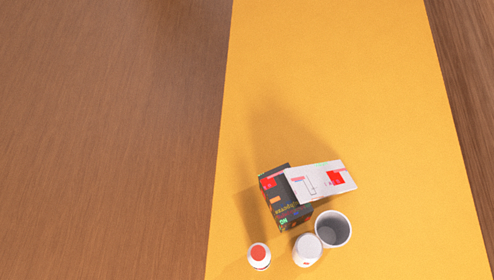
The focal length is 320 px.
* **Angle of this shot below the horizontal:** 64°
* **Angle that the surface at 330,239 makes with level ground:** 0°
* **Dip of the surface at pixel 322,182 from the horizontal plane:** 35°
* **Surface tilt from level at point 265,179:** 0°
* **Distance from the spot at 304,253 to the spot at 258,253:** 8.8 centimetres
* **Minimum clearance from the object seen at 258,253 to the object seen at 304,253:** 4.7 centimetres
